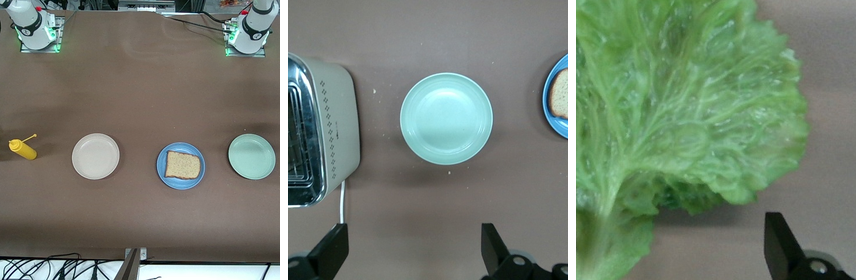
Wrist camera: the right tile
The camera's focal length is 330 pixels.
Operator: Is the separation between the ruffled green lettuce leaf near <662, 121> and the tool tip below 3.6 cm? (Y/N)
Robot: N
